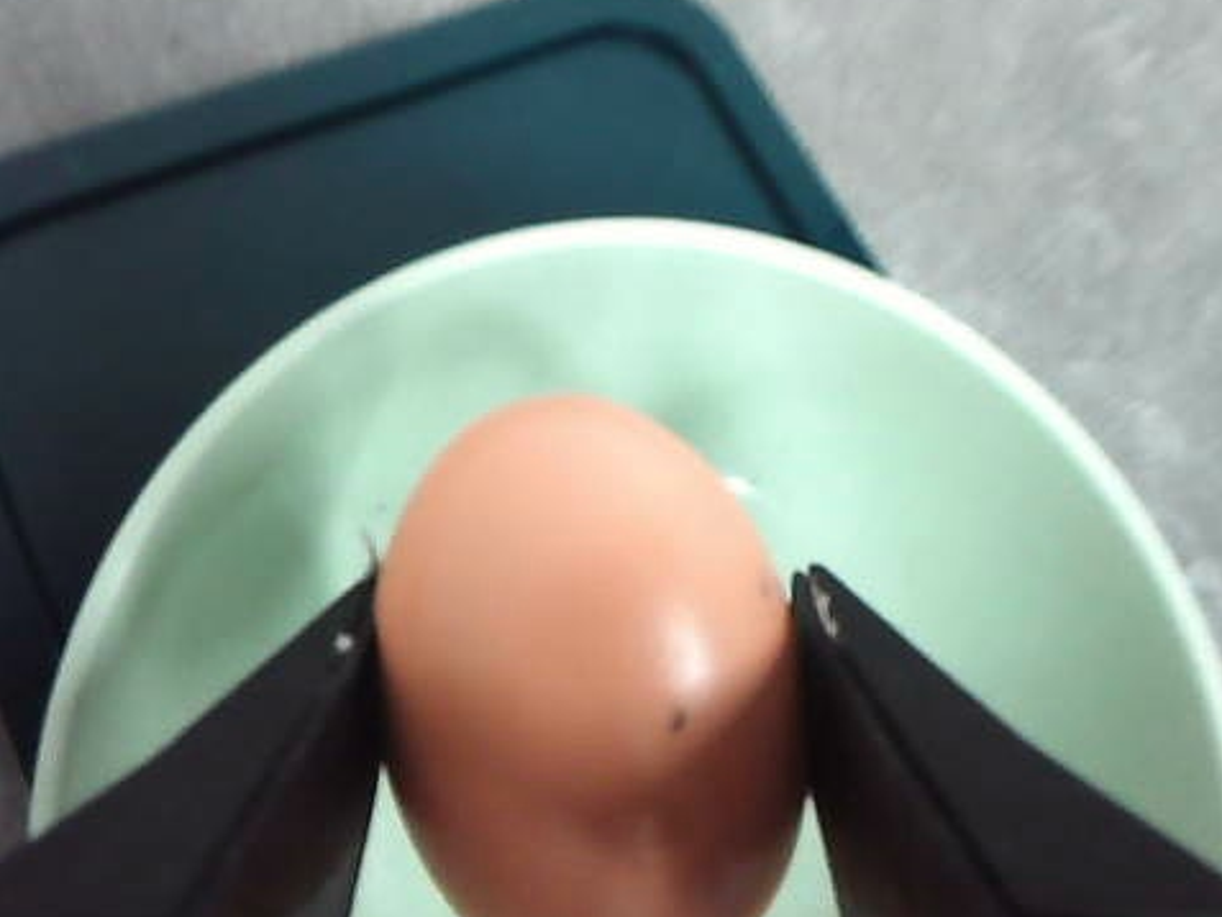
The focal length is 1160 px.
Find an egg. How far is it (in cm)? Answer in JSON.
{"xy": [590, 662], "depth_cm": 9.5}
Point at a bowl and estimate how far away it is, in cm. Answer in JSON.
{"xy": [892, 457], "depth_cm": 16.8}
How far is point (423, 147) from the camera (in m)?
0.22
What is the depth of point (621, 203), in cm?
22.6
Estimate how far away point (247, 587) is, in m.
0.15
